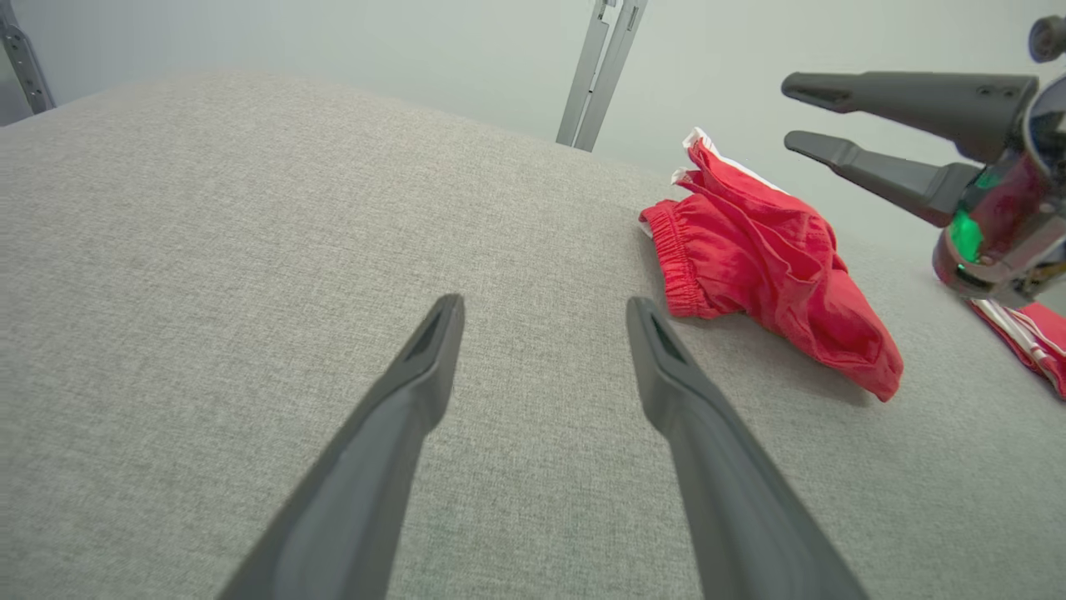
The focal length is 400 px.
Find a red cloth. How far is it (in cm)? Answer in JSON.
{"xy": [745, 242], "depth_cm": 24.1}
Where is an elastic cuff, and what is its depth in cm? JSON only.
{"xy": [686, 302], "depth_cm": 24.2}
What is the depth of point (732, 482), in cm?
6.0
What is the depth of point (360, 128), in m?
0.347
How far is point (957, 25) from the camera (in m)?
0.624
